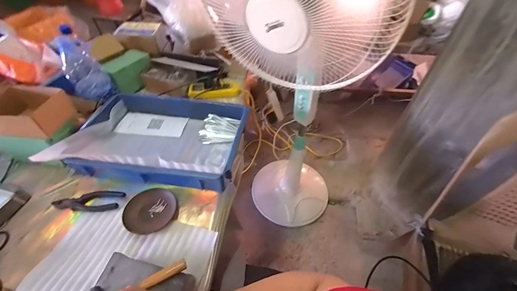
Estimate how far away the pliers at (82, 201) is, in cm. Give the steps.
Edge pixels: (51, 202), (125, 196)
Physical span parallel to the image plane ≈ 17.9 cm
Span in the image = sqrt((125 - 51)^2 + (202 - 196)^2) = 74 px
Focal length ≈ 240 px
Depth = focal length * physical span / span in the image = 240 * 17.9 / 74 = 58.1 cm
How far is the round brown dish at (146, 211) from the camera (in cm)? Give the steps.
Edge pixels: (123, 209), (177, 209)
Physical span parallel to the image plane ≈ 12.6 cm
Span in the image = 177 - 123 = 54 px
Depth = focal length * physical span / span in the image = 240 * 12.6 / 54 = 56.0 cm
